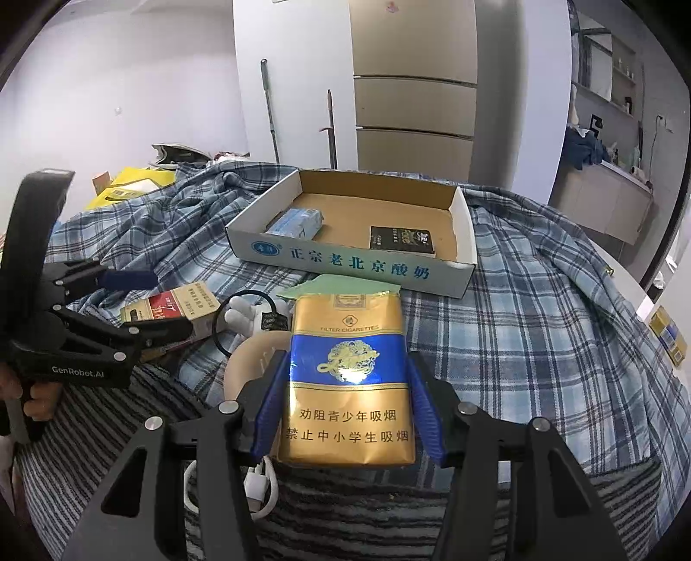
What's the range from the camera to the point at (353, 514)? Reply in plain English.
It's 8.4 centimetres away.
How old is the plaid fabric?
The photo cannot show its age.
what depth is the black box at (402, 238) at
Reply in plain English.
It's 25.5 centimetres away.
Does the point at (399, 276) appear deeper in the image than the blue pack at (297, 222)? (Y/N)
N.
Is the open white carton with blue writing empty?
No, it is not empty.
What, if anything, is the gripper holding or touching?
The gripper is holding a gold and blue pack of cigarettes between its jaws.
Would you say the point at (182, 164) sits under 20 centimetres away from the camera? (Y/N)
N.
